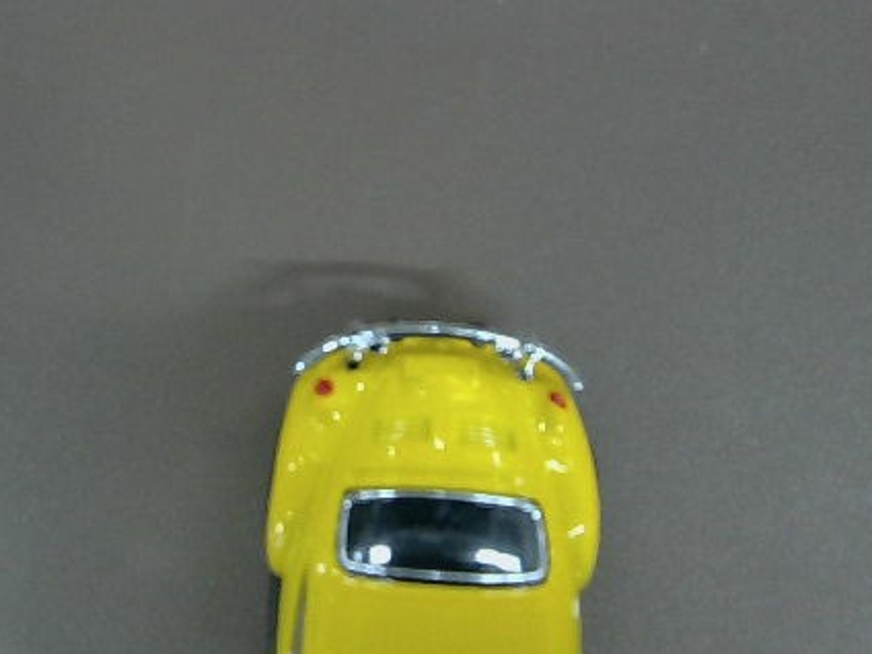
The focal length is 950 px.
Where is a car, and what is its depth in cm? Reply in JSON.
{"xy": [432, 515], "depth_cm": 12.3}
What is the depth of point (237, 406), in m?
0.176
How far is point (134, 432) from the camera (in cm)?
17.6
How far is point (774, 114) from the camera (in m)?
0.172
